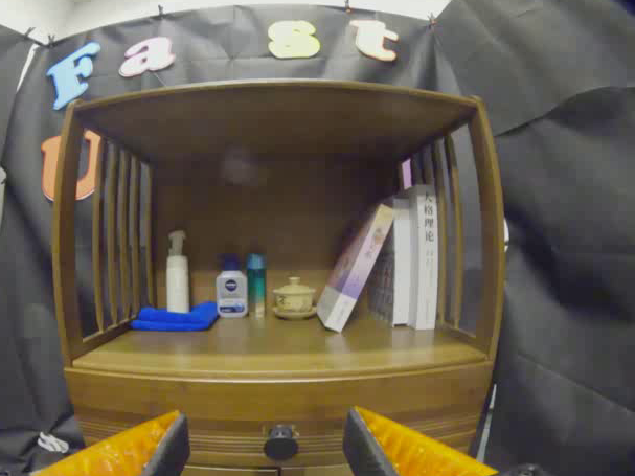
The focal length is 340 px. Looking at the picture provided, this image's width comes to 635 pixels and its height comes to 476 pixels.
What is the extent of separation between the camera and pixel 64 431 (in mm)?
748

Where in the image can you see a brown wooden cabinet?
(274, 393)

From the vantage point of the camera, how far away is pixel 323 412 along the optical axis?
329 millimetres

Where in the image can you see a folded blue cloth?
(176, 317)

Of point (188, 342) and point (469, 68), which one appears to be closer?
point (188, 342)

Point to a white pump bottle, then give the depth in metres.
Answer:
(179, 273), 0.629 metres

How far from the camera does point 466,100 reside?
41.0 cm

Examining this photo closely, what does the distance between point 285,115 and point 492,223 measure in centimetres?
33.7

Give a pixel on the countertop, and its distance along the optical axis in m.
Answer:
(268, 346), 0.439 m

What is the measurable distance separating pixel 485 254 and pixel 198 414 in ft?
1.379

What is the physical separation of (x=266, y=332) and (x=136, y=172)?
1.399ft

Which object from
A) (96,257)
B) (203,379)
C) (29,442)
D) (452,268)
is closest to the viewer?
(203,379)

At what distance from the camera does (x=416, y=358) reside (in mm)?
383

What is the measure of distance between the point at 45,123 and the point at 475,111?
4.389 feet

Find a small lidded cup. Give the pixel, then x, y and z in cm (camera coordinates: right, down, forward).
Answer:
[293,298], at (-4.4, 12.9, 61.6)

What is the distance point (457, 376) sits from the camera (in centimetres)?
35.2

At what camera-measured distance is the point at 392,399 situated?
0.340 m

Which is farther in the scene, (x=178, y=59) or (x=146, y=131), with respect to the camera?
(x=178, y=59)

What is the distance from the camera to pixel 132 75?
3.176 ft

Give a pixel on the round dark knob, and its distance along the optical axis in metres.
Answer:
[280, 444], 0.284 metres

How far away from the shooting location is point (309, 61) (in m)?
1.072

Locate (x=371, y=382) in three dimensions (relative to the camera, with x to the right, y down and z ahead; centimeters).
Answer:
(6.6, 18.0, 34.0)

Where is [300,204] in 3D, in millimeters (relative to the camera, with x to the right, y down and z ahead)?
(-35, -84, 727)
